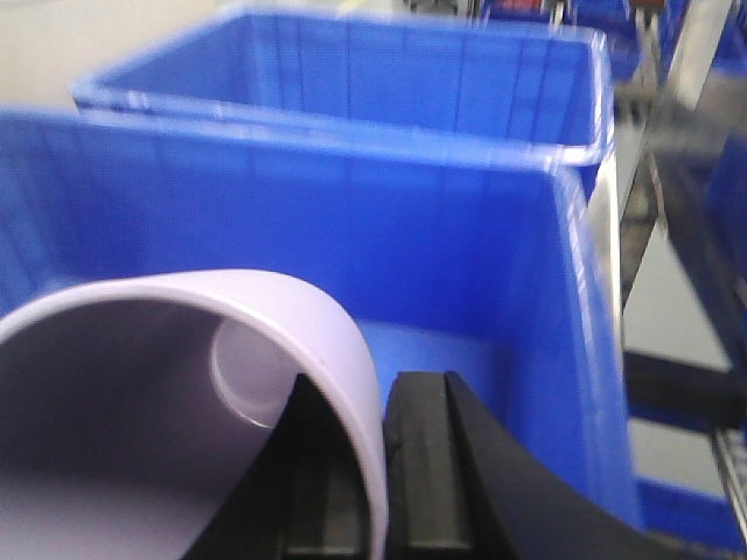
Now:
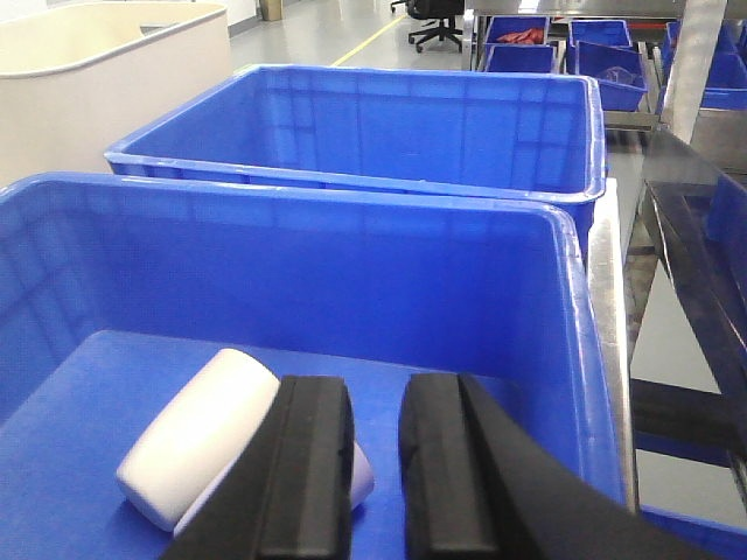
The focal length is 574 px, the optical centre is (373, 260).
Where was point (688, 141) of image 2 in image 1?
[693, 109]
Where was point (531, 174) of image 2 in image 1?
[527, 135]
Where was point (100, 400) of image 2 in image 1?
hidden
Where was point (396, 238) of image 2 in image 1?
[383, 192]
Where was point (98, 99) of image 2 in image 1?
[63, 27]
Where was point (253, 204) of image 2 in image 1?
[229, 148]
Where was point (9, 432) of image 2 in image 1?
out of view
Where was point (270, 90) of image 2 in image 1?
[254, 34]
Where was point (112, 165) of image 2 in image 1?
[75, 99]
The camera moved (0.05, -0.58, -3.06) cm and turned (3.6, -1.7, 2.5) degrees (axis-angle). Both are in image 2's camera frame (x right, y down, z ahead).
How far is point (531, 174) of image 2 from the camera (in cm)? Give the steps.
Same point in image 1: (527, 135)
Lens distortion: small
Corrected for the turn = (527, 135) rotated by (-3.6, 1.7, -2.5) degrees = (539, 165)
Shift in y = 165 − 174 = -9 px, too small to triangulate
Depth by eye ≈ 70.6 cm
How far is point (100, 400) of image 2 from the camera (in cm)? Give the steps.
Same point in image 1: hidden, so can't triangulate
Depth by eye ≈ 46.9 cm
